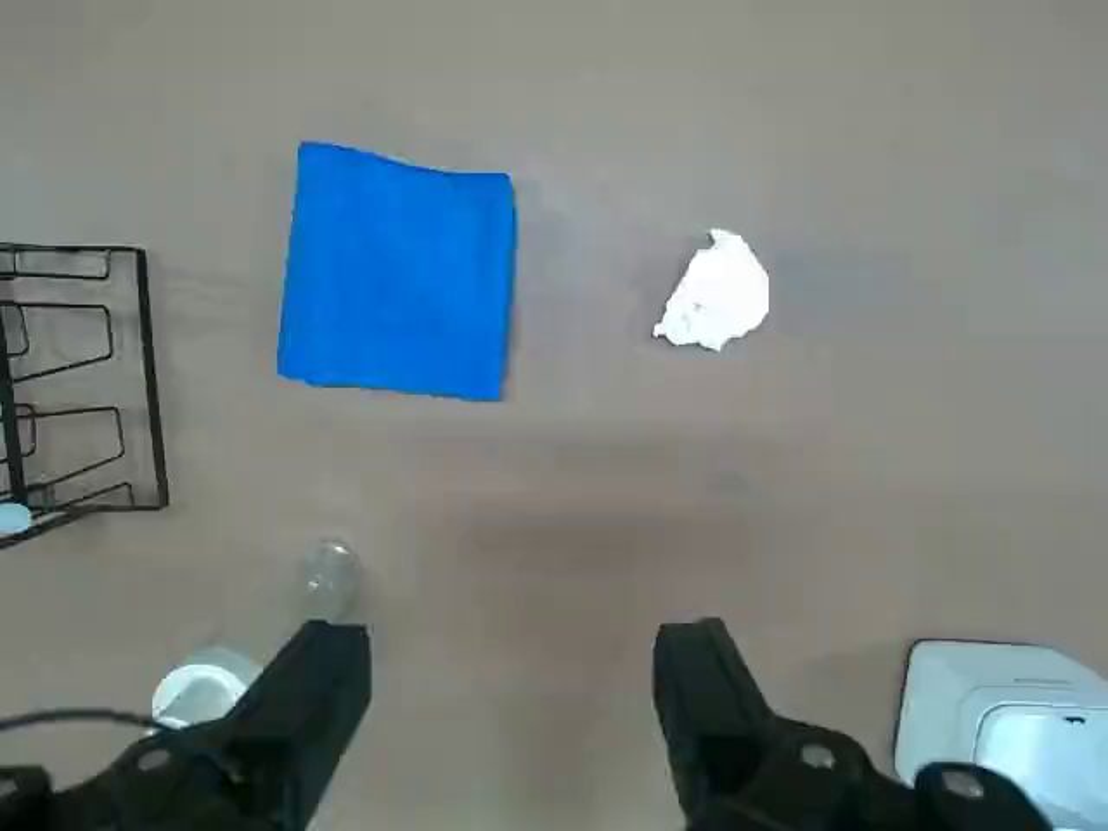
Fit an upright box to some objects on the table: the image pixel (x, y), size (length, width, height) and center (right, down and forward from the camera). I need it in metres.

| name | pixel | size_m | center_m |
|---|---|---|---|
| blue cloth | [399, 277] | [0.186, 0.184, 0.038] | [-0.126, -0.114, 0.554] |
| crumpled white paper | [722, 295] | [0.099, 0.072, 0.031] | [0.137, -0.096, 0.557] |

